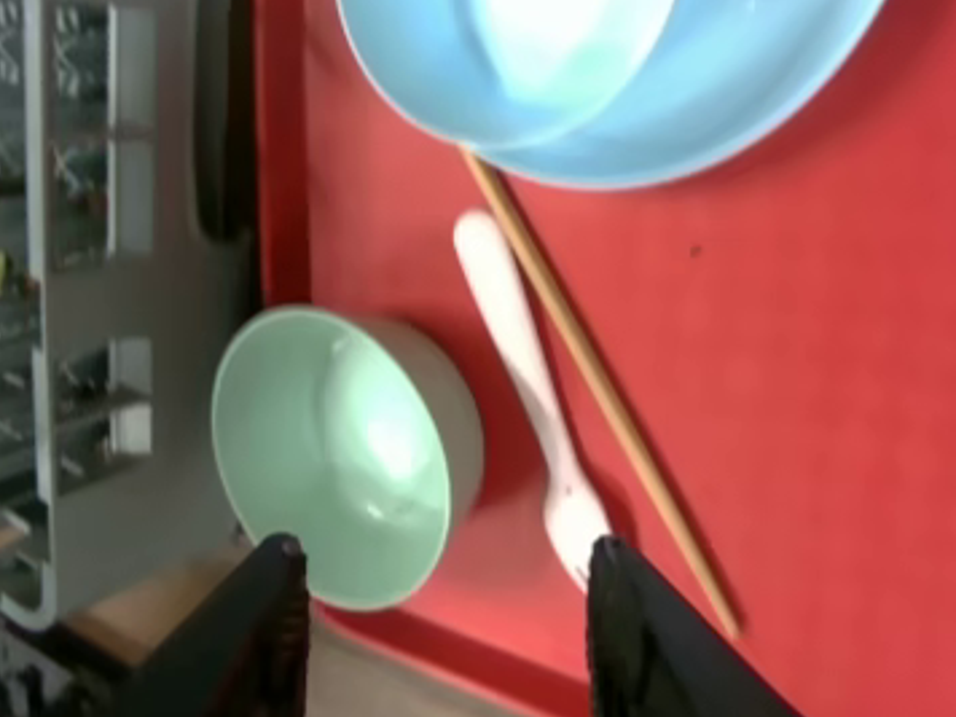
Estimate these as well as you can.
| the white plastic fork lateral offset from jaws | 20 millimeters to the right |
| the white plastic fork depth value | 321 millimeters |
